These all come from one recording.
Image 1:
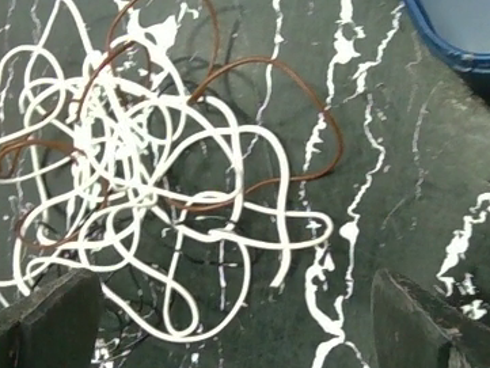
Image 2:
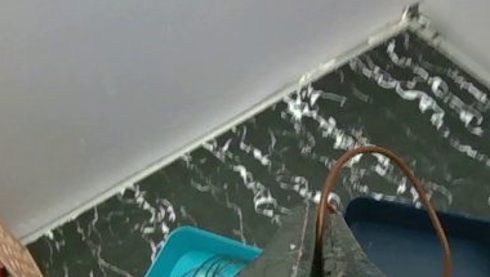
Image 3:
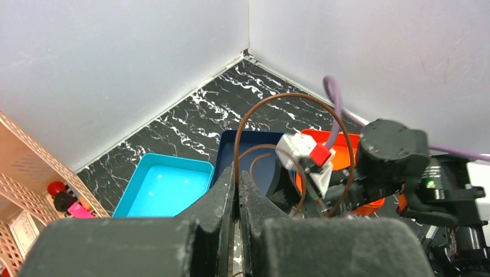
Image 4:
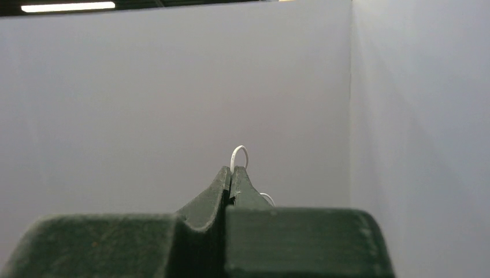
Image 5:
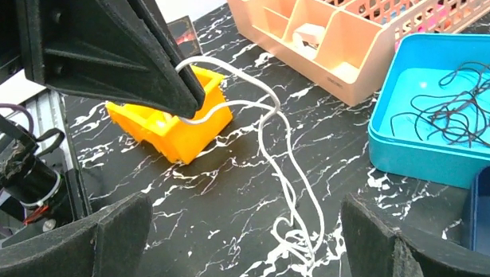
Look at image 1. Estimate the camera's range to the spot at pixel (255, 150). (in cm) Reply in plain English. The spot at pixel (255, 150) sits 24.6 centimetres from the camera.
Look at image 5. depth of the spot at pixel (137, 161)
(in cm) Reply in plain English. The spot at pixel (137, 161) appears at a camera distance of 53.2 centimetres.
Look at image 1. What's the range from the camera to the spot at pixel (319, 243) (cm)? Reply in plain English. The depth of the spot at pixel (319, 243) is 23.2 centimetres.
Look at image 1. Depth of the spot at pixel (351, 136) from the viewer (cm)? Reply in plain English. In camera coordinates, the spot at pixel (351, 136) has a depth of 22.6 centimetres.
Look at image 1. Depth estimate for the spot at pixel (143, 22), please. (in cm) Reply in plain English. The range from the camera to the spot at pixel (143, 22) is 27.4 centimetres.
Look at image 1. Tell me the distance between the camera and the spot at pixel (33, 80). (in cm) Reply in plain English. The distance between the lens and the spot at pixel (33, 80) is 30.9 centimetres.
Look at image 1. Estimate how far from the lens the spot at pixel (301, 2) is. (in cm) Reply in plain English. The distance from the camera to the spot at pixel (301, 2) is 23.6 centimetres.
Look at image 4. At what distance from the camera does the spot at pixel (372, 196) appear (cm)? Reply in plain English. The photo places the spot at pixel (372, 196) at a depth of 56.3 centimetres.
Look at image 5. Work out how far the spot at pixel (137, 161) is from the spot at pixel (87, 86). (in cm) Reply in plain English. The spot at pixel (137, 161) and the spot at pixel (87, 86) are 35.5 centimetres apart.
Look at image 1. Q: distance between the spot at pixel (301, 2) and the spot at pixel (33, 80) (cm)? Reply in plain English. The 3D distance between the spot at pixel (301, 2) and the spot at pixel (33, 80) comes to 15.2 centimetres.
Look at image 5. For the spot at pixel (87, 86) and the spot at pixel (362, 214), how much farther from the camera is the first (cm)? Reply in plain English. Along the viewing axis, the spot at pixel (87, 86) lies beyond the spot at pixel (362, 214) by 7.5 centimetres.
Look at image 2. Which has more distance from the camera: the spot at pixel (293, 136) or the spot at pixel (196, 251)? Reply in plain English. Comparing how far the spot at pixel (196, 251) and the spot at pixel (293, 136) are from the camera, the farther is the spot at pixel (293, 136).
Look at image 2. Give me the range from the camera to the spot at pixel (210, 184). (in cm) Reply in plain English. Measured from the camera, the spot at pixel (210, 184) is 74.8 centimetres away.
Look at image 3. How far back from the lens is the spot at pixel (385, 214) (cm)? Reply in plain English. Measured from the camera, the spot at pixel (385, 214) is 55.5 centimetres away.
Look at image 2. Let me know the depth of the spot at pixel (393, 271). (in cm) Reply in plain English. The distance between the lens and the spot at pixel (393, 271) is 63.2 centimetres.
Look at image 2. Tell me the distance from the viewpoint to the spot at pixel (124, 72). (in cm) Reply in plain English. The spot at pixel (124, 72) appears at a camera distance of 68.5 centimetres.
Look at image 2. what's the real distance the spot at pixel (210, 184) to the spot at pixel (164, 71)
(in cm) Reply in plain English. The real-world distance between the spot at pixel (210, 184) and the spot at pixel (164, 71) is approximately 15.7 centimetres.
